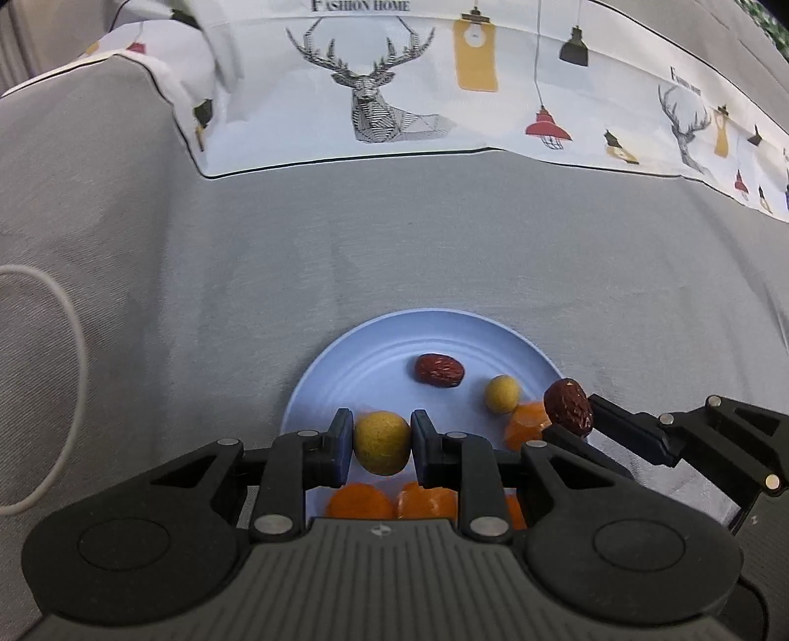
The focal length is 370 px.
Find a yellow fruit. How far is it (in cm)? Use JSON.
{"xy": [382, 443], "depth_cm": 12.7}
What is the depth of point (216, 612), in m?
0.036
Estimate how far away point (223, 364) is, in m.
0.245
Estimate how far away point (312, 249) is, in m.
0.304
